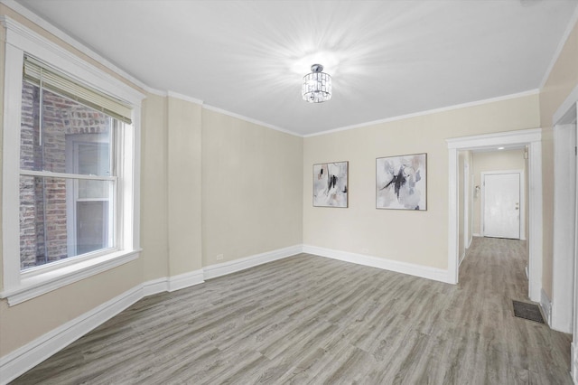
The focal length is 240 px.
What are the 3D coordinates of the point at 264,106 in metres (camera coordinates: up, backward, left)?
(1.43, -3.93, 0.41)

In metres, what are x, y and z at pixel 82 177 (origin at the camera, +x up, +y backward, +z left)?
(0.16, -2.49, 2.16)

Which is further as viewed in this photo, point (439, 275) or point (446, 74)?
point (439, 275)

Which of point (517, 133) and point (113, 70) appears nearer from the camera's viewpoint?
point (113, 70)

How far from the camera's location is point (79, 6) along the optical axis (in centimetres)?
183

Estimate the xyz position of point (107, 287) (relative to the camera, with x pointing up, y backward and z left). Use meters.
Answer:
(-1.06, -2.63, 2.02)

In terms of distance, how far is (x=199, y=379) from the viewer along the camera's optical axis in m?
1.81

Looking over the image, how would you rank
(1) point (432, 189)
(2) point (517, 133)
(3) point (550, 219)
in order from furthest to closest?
(1) point (432, 189) > (2) point (517, 133) > (3) point (550, 219)

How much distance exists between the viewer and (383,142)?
454cm

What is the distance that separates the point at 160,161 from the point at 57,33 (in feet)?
5.31

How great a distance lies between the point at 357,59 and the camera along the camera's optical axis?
2498 millimetres

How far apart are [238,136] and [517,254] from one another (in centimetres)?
680

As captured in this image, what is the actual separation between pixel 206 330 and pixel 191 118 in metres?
2.87

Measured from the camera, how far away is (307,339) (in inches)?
91.1

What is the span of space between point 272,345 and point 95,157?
2784mm

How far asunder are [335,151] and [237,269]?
10.4ft

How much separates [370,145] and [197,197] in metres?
3.37

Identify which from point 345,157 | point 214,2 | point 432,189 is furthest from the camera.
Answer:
point 345,157

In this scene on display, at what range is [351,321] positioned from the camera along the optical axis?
265 centimetres

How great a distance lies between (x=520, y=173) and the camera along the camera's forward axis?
7207 mm

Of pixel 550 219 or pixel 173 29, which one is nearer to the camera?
pixel 173 29

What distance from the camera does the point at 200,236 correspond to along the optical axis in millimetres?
3734

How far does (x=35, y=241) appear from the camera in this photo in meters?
2.06
